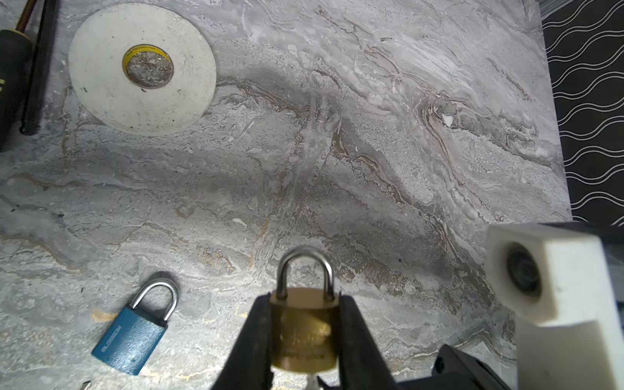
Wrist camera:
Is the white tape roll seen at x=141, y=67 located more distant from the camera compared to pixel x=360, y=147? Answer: No
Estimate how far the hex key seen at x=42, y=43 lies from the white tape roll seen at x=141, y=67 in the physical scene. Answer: Approximately 7.1 centimeters.
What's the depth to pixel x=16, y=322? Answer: The camera is 19.0 centimeters from pixel x=16, y=322.
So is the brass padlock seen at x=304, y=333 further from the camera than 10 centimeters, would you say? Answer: No
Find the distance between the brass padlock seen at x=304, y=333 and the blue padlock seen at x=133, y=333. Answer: roughly 19.3 centimeters
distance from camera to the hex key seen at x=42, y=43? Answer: It's about 19.6 centimeters away.
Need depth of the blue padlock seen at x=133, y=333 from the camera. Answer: The blue padlock seen at x=133, y=333 sits about 20.5 centimeters away.
